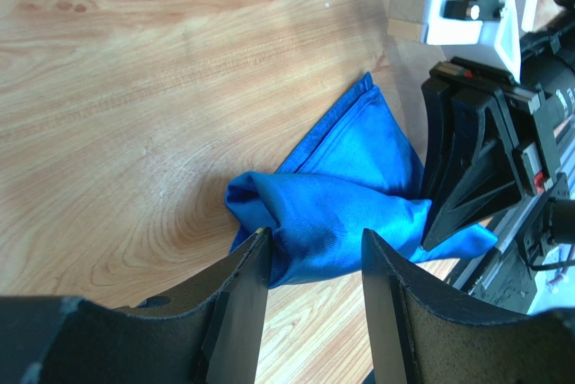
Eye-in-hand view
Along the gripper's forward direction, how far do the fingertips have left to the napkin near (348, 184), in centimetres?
6.8 centimetres
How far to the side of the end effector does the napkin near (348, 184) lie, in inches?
0.8 inches right
